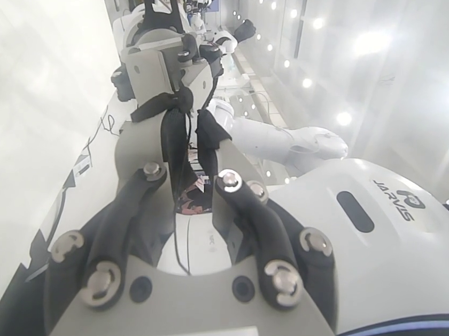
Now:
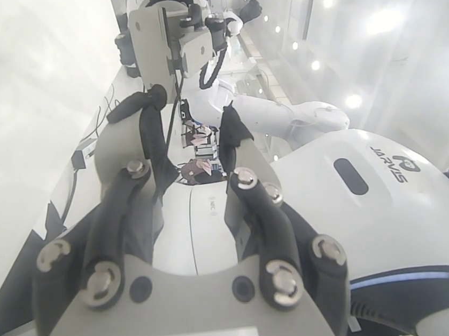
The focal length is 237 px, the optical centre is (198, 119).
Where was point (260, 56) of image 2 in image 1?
[253, 73]
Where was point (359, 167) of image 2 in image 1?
[363, 202]
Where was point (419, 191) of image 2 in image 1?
[426, 230]
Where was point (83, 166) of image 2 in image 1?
[73, 184]
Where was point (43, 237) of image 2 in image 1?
[27, 266]
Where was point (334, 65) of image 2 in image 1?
[325, 83]
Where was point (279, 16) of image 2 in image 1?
[271, 35]
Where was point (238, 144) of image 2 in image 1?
moved
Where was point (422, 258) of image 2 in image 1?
[434, 305]
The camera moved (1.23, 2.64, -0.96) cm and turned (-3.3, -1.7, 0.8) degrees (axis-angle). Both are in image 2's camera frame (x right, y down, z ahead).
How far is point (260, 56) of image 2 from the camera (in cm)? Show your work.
Same point in image 1: (253, 73)
Lens distortion: small
Corrected for the turn = (253, 73) rotated by (3.3, 1.7, -0.8) degrees = (260, 57)
Disparity in y = 57 - 56 = 1 px, too small to triangulate
Estimated depth ≈ 651.3 cm
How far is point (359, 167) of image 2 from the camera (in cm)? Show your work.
Same point in image 1: (363, 202)
Lens distortion: small
Corrected for the turn = (363, 202) rotated by (3.3, 1.7, -0.8) degrees = (372, 186)
Disparity in y = 186 - 167 = 19 px
Pixels from centre = 186 - 119 = 67 px
Depth = (focal length * move down - pixels from centre * move ahead) / disparity = (237 * 2.64 - 67 * (-0.96)) / 19 = (625.68 - (-64.32)) / 19 = 690 / 19 = 36.3 cm
